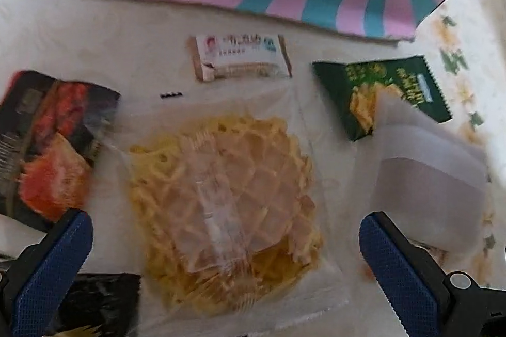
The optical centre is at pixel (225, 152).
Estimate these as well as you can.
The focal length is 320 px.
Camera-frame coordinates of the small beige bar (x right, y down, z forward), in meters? 0.007, -0.037, 0.175
